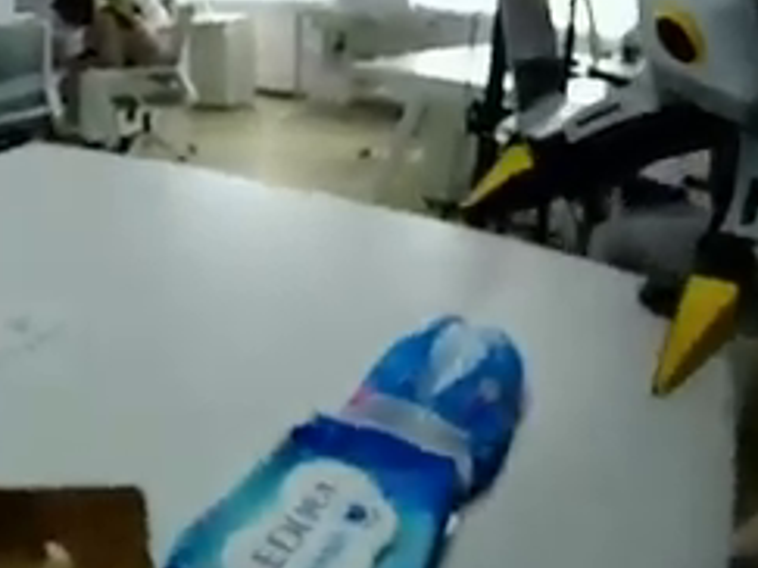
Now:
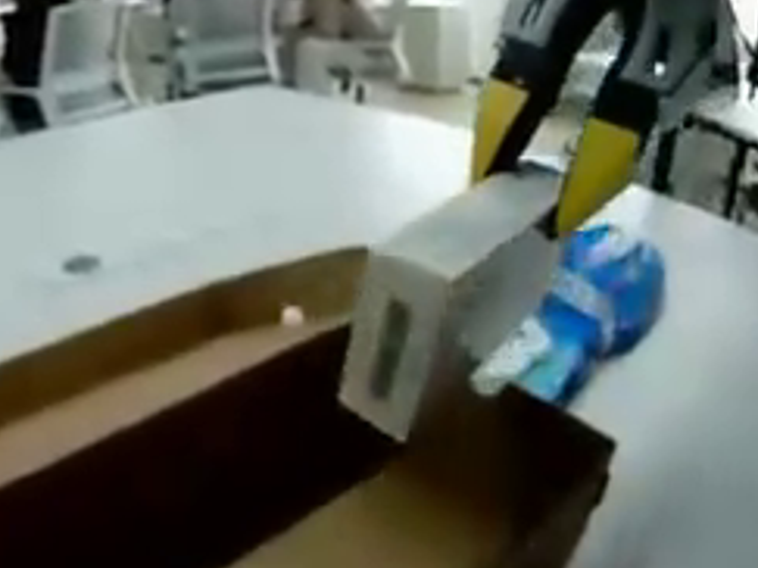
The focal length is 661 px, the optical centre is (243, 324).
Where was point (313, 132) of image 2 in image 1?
[88, 204]
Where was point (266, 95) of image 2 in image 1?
[38, 156]
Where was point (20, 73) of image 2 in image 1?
out of view
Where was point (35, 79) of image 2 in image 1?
out of view
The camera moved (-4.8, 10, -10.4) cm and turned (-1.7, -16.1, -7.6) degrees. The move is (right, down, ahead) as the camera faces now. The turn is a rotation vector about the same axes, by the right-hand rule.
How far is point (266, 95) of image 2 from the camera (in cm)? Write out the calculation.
In image 1: (38, 156)
Lens distortion: too large to triangulate
Estimated depth: about 126.7 cm
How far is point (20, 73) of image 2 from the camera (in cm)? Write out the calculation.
In image 1: out of view, so can't triangulate
Estimated depth: about 251.1 cm
